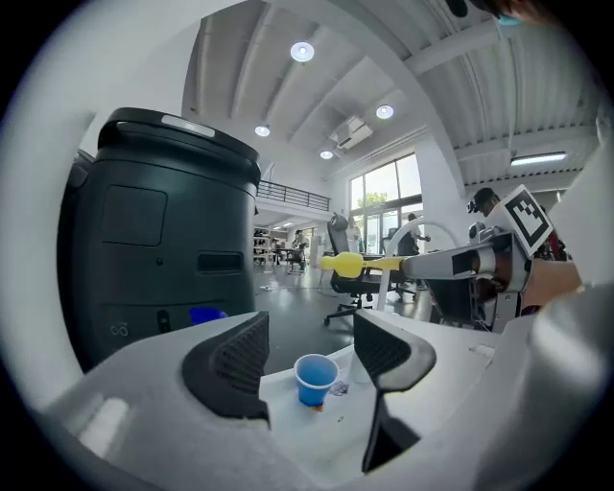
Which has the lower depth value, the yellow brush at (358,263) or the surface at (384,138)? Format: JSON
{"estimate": "yellow brush at (358,263)"}

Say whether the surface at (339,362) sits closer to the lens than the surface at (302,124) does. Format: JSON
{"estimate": true}

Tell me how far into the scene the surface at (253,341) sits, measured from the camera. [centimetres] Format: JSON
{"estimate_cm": 8.6}

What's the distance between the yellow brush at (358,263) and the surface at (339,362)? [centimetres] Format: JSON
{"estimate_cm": 25.7}

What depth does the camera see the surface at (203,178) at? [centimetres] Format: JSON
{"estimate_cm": 30.2}

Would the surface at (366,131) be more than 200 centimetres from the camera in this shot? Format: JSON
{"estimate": true}

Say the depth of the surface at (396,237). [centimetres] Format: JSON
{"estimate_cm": 25.8}

